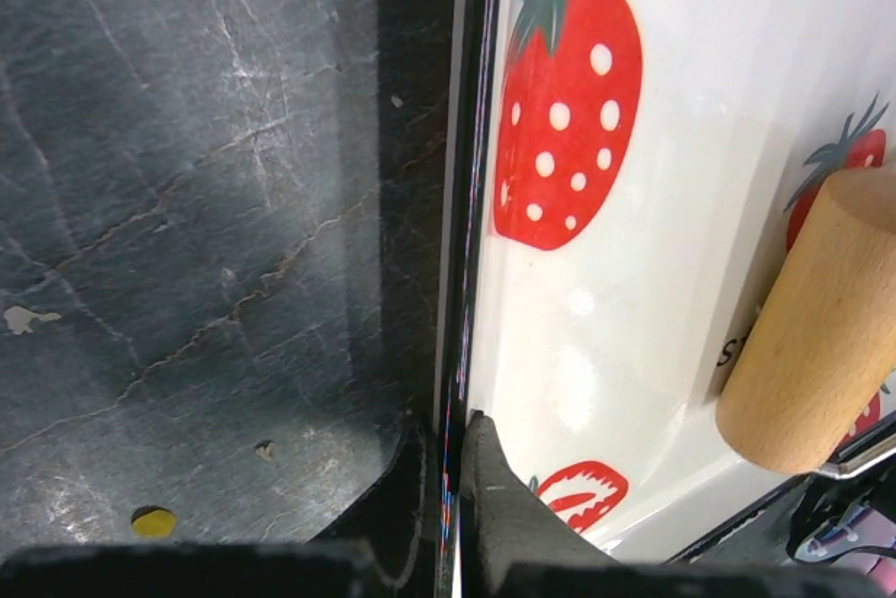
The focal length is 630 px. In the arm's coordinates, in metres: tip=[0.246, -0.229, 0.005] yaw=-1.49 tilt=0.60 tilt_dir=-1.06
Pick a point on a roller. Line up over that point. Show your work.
Roller: at (888, 245)
Going straight down, the gripper lands at: (441, 417)
Offset right in the image: about 0.117 m
Offset up in the image: about 0.029 m
Image right, in the arm's axes = (cos(yaw), sin(yaw)) = (cos(-1.49), sin(-1.49)) = (0.081, -0.997)
Image up, in the arm's axes = (-sin(yaw), cos(yaw)) = (0.997, 0.081)
Move = offset right * image right + offset up * image up = 0.117 * (0.081, -0.997) + 0.029 * (0.997, 0.081) = (0.038, -0.114) m
Target = tip + move = (0.246, -0.229) + (0.038, -0.114) = (0.284, -0.343) m
Distance to move = sqrt(0.038^2 + (-0.114)^2) = 0.120 m
Lined up to begin with (within 0.02 m)? 0.120 >= 0.02, so no
